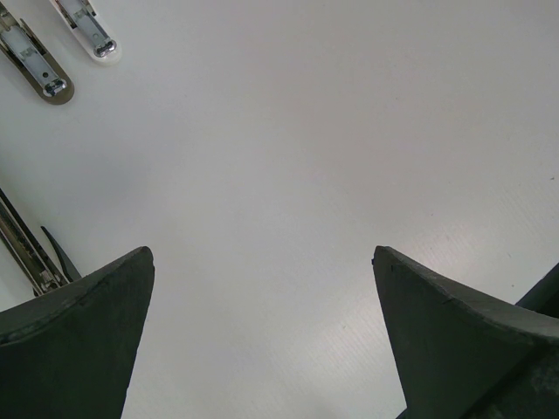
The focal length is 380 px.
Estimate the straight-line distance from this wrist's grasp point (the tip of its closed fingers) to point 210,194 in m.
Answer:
0.184

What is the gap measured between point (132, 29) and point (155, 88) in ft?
0.184

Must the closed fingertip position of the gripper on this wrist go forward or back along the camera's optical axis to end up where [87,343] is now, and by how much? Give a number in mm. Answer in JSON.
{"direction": "back", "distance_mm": 56}

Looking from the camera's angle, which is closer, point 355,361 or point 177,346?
point 177,346

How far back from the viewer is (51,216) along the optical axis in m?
0.297

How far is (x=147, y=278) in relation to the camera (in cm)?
14.1

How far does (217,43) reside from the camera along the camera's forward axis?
1.102 ft

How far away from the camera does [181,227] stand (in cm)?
31.6

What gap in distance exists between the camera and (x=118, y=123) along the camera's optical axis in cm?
31.3

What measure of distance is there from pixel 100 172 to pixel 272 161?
146mm

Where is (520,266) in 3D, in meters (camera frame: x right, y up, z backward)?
(0.237, -0.056, -0.375)

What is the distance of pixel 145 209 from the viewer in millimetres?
311

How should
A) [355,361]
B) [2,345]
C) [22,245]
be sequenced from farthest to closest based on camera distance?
[355,361]
[22,245]
[2,345]

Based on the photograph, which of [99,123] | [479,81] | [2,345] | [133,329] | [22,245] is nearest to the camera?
[2,345]

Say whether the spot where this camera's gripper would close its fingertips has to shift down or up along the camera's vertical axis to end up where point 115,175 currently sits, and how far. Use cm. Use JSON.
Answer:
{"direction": "up", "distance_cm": 4.7}

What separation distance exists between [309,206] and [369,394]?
17.5cm

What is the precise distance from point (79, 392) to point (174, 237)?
0.229 meters

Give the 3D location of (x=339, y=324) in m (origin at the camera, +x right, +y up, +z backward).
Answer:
(0.053, -0.102, -0.334)

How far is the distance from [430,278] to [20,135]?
1.068 feet

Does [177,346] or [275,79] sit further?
[275,79]

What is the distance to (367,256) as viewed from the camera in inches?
13.58

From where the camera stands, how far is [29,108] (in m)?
0.301

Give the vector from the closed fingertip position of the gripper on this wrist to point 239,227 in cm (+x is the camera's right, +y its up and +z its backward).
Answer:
(-2.8, 0.3, -17.6)

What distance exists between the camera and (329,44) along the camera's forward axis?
1.169ft

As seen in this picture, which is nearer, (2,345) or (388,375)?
(2,345)

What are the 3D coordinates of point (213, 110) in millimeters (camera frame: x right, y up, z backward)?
(-58, 87, -330)

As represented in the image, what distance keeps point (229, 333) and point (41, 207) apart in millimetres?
184
